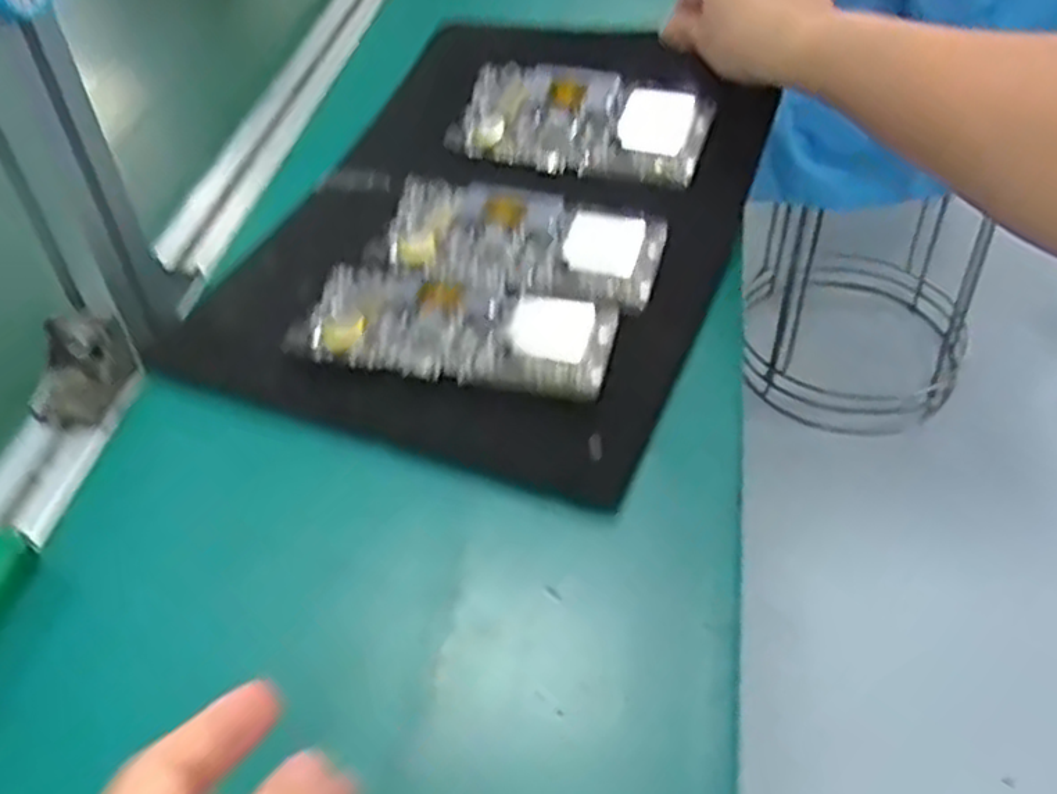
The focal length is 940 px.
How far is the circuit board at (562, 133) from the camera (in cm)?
57.3
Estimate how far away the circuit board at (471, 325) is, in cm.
47.2
